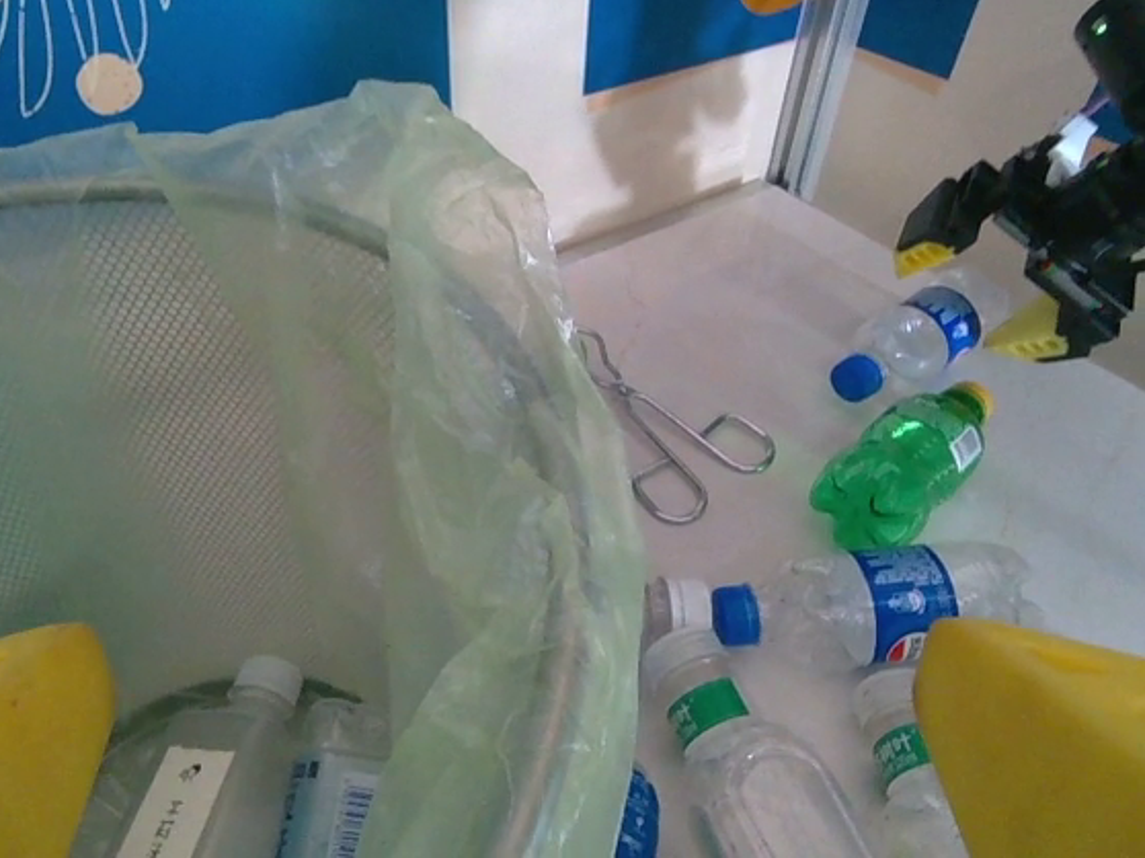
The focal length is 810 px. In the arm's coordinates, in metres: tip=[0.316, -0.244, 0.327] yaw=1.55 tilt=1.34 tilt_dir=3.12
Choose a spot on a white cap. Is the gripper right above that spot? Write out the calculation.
White cap: pixel (271, 674)
Spot straight below the gripper: (508, 803)
Gap right in the picture ≈ -0.105 m
Gap up in the picture ≈ 0.145 m
Picture right, in the arm's axes = (cos(yaw), sin(yaw)) = (cos(1.55), sin(1.55)) = (0.021, 1.000)
Picture up, in the arm's axes = (-sin(yaw), cos(yaw)) = (-1.000, 0.021)
Move = gap right × picture right + gap up × picture up = -0.105 × (0.021, 1.000) + 0.145 × (-1.000, 0.021) = (-0.147, -0.102) m
New position = tip + move = (0.316, -0.244) + (-0.147, -0.102) = (0.169, -0.346) m
Distance to move = √((-0.147)² + (-0.102)²) = 0.179 m
Lined up (within 0.02 m)? 0.179 ≥ 0.02, so no
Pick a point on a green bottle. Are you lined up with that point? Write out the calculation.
Green bottle: pixel (918, 452)
Spot straight below the gripper: (508, 803)
Gap right in the picture ≈ 0.238 m
Gap up in the picture ≈ 0.276 m
Picture right, in the arm's axes = (cos(yaw), sin(yaw)) = (cos(1.55), sin(1.55)) = (0.021, 1.000)
Picture up, in the arm's axes = (-sin(yaw), cos(yaw)) = (-1.000, 0.021)
Move = gap right × picture right + gap up × picture up = 0.238 × (0.021, 1.000) + 0.276 × (-1.000, 0.021) = (-0.271, 0.244) m
New position = tip + move = (0.316, -0.244) + (-0.271, 0.244) = (0.045, 0.000) m
Distance to move = √((-0.271)² + 0.244²) = 0.365 m
Lined up (within 0.02 m)? 0.365 ≥ 0.02, so no
